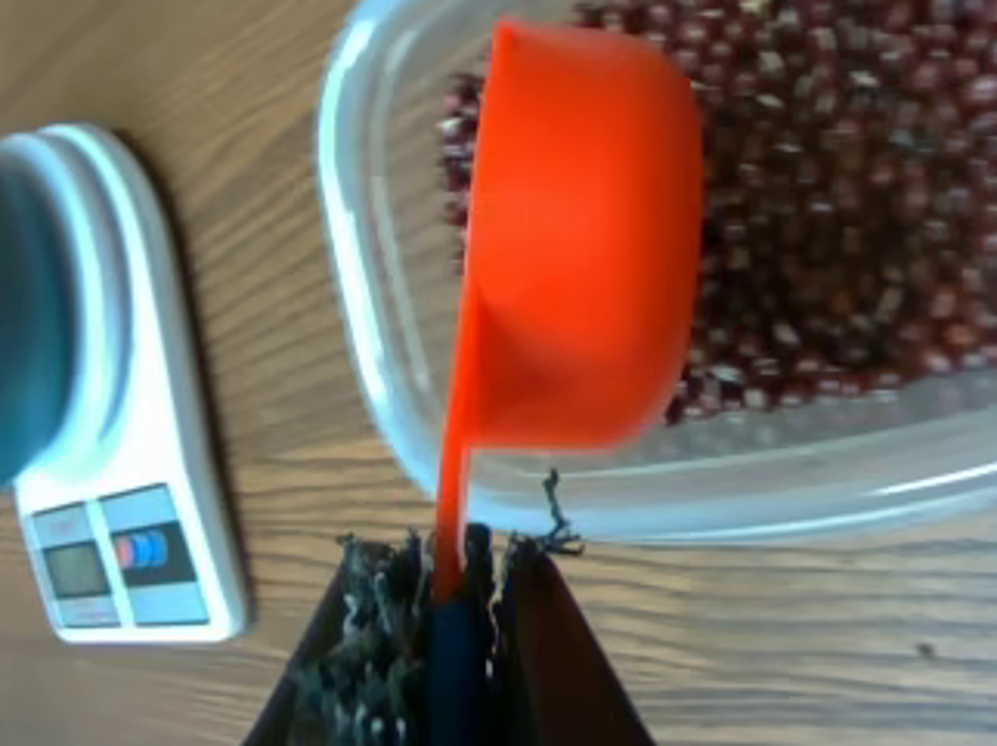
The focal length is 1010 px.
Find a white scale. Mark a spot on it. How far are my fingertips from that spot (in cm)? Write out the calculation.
Where the fingertips would meet: at (482, 602), depth ≈ 9.5 cm
White scale: at (131, 546), depth ≈ 40.2 cm
Ahead = object depth - fingertip depth = 40.2 - 9.5 = 30.7 cm
Right of the fingertips ≈ -14.2 cm
Down from the fingertips ≈ 9.1 cm
Total distance = √(ahead² + right² + down²) = √(30.7² + (-14.2)² + 9.1²) = 35.0 cm
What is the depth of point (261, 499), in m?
0.372
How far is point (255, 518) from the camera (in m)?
0.374
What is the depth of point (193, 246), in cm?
39.7
